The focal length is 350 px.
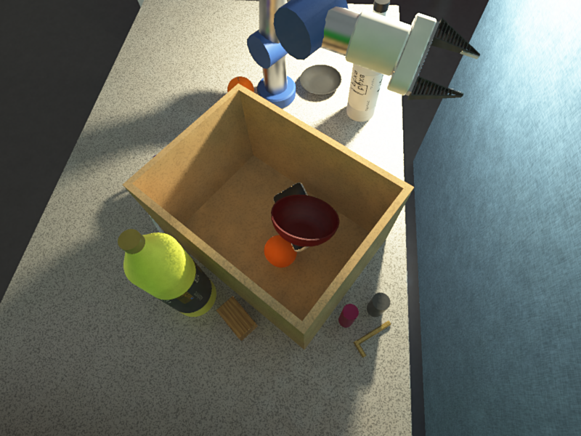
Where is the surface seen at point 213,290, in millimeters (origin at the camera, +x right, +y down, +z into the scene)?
(-158, 149, 719)

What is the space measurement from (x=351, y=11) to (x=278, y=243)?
16.59 inches

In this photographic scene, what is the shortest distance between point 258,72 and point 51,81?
1.951 m

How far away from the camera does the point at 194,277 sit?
59.6cm

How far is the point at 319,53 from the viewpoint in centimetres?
104.9

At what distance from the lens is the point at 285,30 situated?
21.18 inches

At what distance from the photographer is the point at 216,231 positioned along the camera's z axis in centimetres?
80.0

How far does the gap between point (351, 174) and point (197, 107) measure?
54.0 cm

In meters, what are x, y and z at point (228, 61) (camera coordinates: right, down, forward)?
(-0.187, -0.471, 1.049)

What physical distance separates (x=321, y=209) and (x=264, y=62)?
15.46 inches

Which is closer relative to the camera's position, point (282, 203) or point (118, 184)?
point (282, 203)

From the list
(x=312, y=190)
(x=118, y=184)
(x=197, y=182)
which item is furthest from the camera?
(x=118, y=184)

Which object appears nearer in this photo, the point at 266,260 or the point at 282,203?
the point at 282,203

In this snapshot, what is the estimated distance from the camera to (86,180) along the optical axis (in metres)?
0.879

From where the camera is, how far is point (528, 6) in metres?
0.868

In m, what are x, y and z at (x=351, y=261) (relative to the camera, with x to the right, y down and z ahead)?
(0.092, 0.066, 0.529)

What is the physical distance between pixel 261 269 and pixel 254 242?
66mm

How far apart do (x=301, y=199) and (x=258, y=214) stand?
5.70 inches

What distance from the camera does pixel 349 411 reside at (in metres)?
0.634

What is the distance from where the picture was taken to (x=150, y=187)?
0.650 m

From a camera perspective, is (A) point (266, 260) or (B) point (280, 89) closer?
(A) point (266, 260)

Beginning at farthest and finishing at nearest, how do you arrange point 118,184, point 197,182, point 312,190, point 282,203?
point 118,184, point 312,190, point 197,182, point 282,203

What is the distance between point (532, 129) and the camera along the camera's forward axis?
2.637 ft
